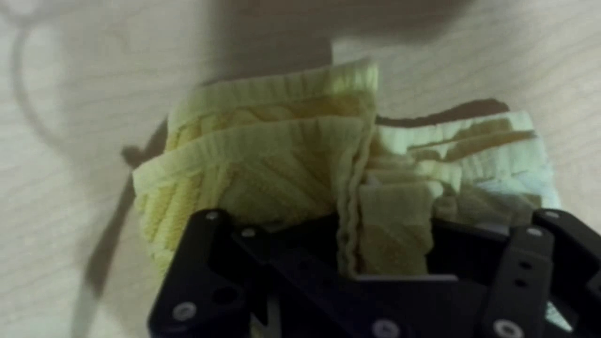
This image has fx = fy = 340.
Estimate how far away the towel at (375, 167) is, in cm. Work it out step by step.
Real size ≈ 17.0 cm
Endpoints: (133, 177), (548, 161)
Size in the image = √((548 - 133)² + (177 - 161)²) = 415 px
Distance = focal length × real size / size in the image = 340 × 17.0 / 415 = 13.9 cm
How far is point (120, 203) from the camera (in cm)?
16.9
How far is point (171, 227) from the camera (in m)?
0.140
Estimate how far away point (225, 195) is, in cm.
13.3
